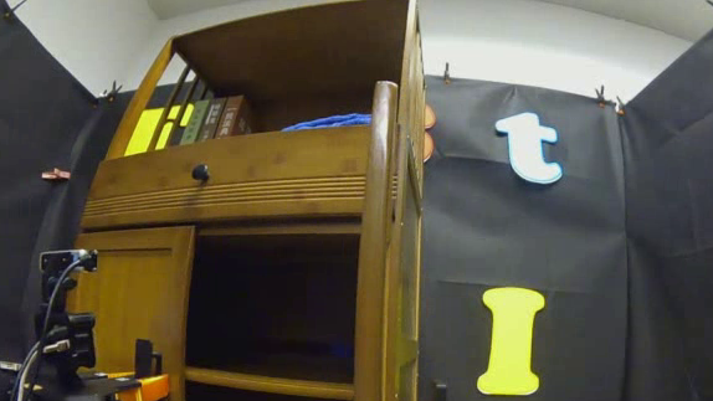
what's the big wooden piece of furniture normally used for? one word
Storage
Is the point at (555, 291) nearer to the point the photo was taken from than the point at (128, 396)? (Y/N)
N
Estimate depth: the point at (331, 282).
849 mm
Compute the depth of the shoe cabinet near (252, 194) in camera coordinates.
532 mm
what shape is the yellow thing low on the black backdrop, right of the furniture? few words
Like a capital letter I
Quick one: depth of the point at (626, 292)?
885 mm
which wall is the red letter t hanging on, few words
It's light blue, not red; on the black-covered back wall
